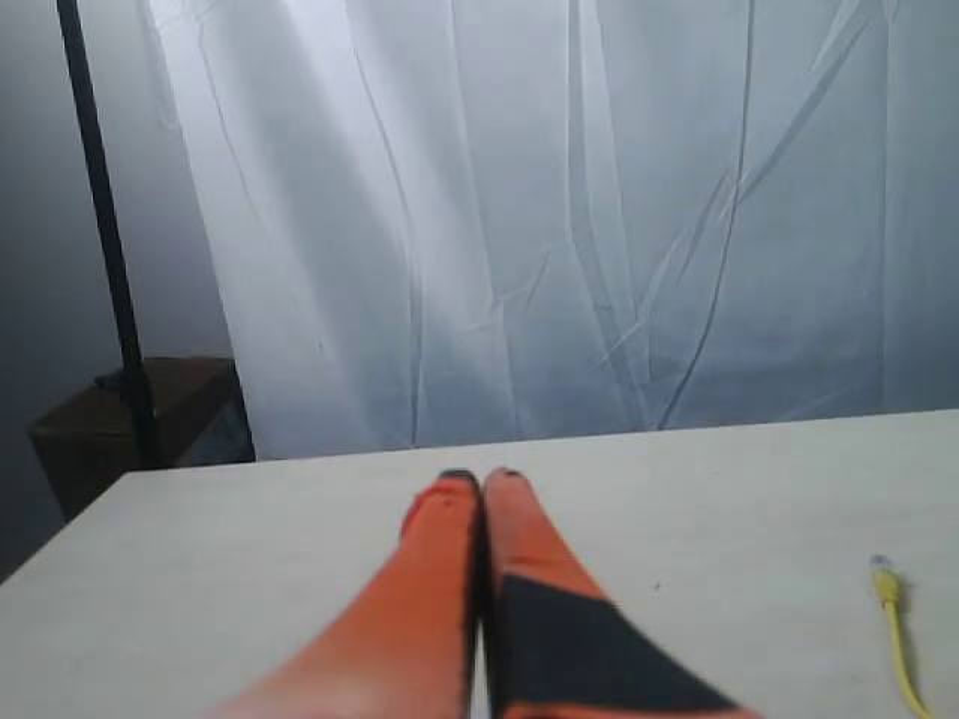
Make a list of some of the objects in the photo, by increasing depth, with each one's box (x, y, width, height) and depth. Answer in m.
1. yellow ethernet cable: [871, 556, 64, 163], 0.451 m
2. white plastic sheet: [144, 0, 815, 457], 0.786 m
3. black metal pole: [57, 0, 106, 469], 0.824 m
4. brown cardboard box: [28, 357, 225, 164], 0.876 m

